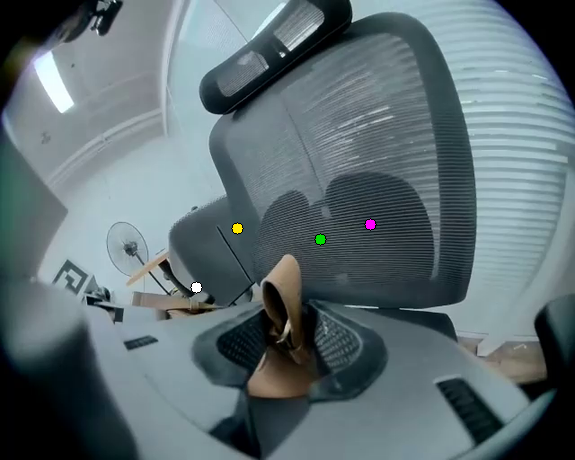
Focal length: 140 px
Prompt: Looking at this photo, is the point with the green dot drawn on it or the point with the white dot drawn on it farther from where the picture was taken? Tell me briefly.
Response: I think the point with the white dot drawn on it.

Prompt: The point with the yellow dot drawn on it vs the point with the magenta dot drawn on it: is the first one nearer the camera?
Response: no

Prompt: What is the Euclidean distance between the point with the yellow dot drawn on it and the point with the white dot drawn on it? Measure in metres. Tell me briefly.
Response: It comes to 0.329 meters.

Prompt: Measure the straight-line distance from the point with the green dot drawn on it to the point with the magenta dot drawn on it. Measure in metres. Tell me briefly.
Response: They're about 0.083 meters apart.

